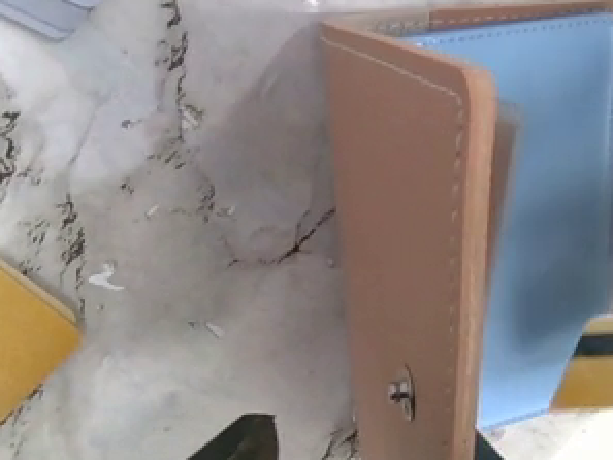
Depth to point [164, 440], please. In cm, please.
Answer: Maybe 18 centimetres.
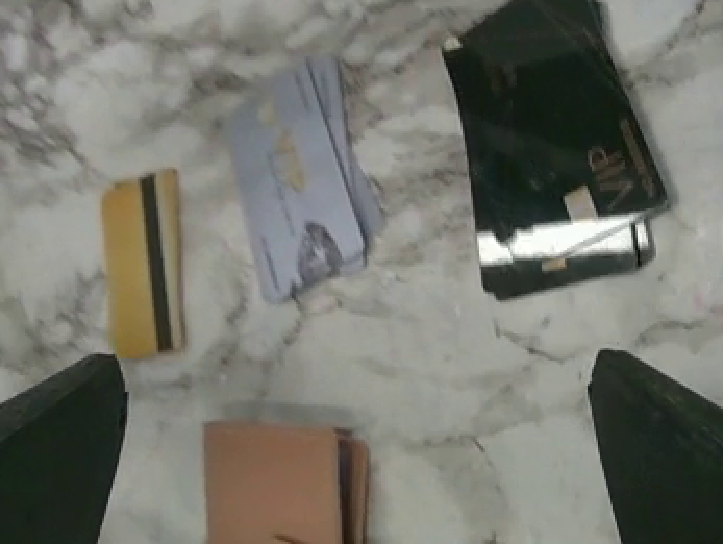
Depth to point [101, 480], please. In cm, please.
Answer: Maybe 14 centimetres.
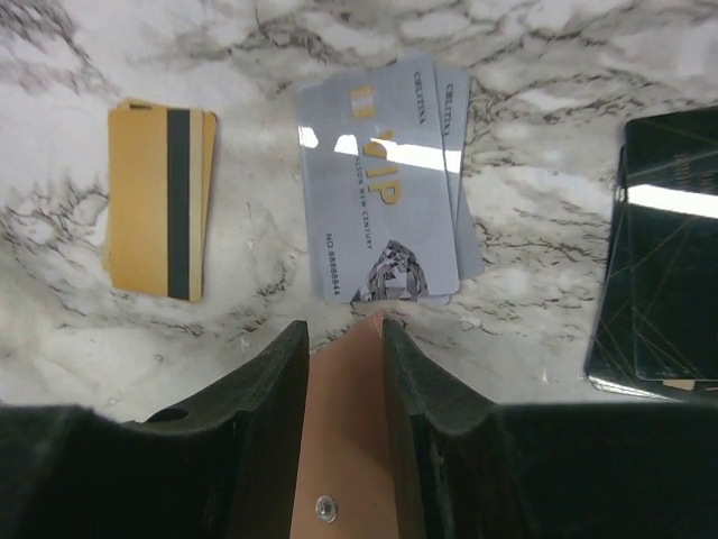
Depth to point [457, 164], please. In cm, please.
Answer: Maybe 16 centimetres.
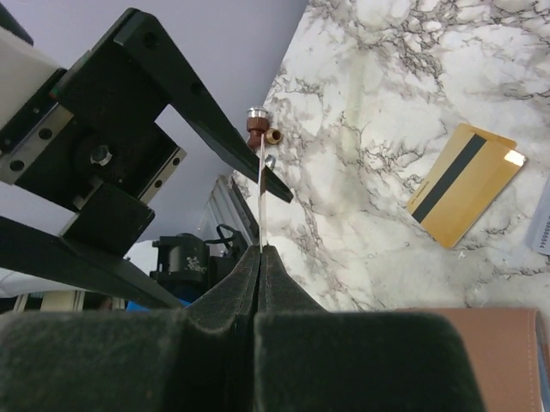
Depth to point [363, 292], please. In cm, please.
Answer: Maybe 34 centimetres.
